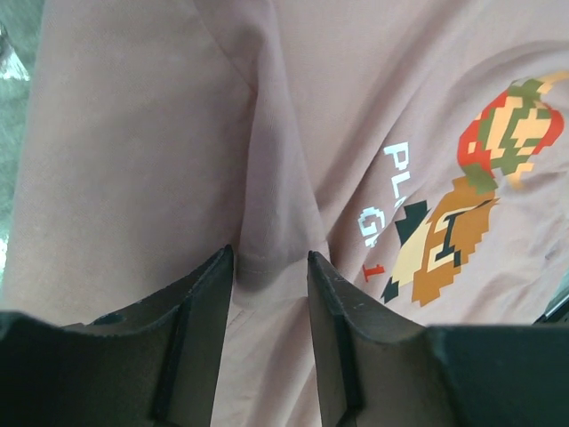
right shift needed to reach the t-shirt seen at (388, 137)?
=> yes
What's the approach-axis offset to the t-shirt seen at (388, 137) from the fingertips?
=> 2.2 inches
